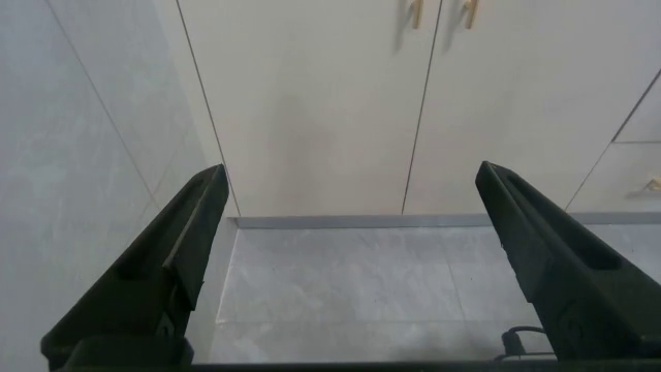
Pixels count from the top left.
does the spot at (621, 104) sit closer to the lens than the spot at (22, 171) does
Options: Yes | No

No

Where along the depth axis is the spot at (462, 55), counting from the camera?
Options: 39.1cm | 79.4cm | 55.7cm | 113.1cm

55.7cm

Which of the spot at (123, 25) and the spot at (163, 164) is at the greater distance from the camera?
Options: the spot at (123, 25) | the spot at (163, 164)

the spot at (163, 164)

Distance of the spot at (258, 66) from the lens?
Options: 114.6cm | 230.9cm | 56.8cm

56.8cm

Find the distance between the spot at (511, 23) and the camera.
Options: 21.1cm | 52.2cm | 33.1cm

52.2cm

